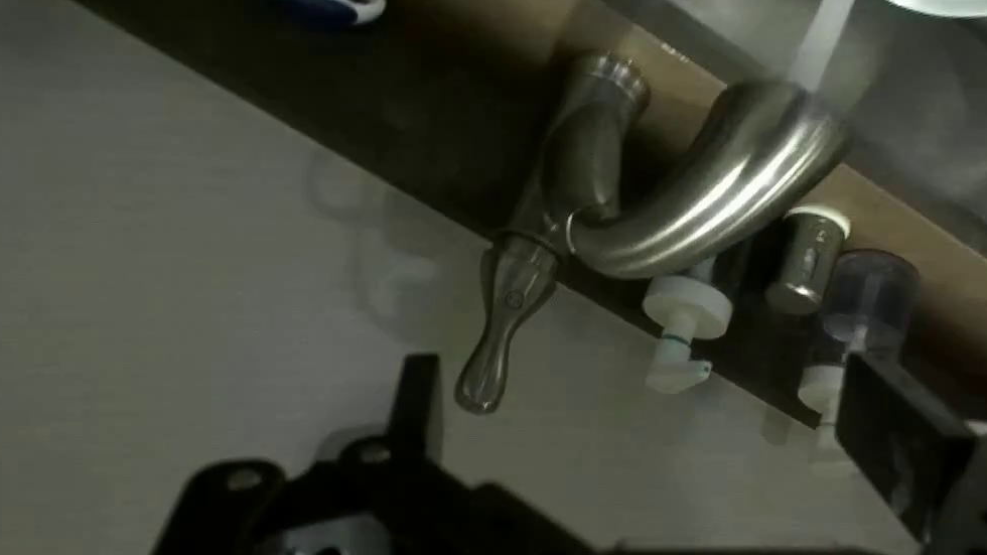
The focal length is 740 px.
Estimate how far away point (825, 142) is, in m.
0.265
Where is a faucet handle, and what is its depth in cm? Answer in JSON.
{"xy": [517, 266], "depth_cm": 43.3}
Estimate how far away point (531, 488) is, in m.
0.551
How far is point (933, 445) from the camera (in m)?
0.127
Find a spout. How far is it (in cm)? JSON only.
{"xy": [767, 147], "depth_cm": 26.6}
